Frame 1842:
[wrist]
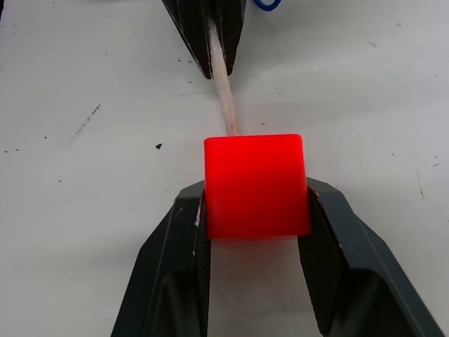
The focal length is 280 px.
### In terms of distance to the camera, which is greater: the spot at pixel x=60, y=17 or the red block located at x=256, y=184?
spot at pixel x=60, y=17

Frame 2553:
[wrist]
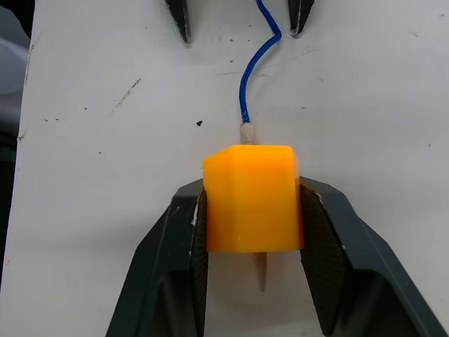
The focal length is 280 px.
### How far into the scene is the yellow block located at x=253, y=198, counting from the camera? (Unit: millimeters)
76

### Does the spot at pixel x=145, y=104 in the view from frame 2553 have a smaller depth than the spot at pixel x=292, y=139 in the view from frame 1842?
no

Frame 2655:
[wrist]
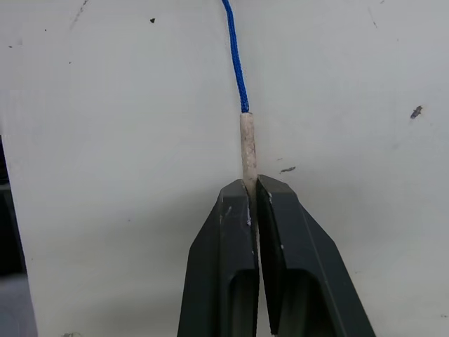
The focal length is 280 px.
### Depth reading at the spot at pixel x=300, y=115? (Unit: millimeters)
111

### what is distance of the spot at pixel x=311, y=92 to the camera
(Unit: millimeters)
113

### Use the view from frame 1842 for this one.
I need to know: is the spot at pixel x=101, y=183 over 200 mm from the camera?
no

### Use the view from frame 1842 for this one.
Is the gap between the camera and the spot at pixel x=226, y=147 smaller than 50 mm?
no

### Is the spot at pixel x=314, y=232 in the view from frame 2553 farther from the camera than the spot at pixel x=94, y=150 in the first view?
no

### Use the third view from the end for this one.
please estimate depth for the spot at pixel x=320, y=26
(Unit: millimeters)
126

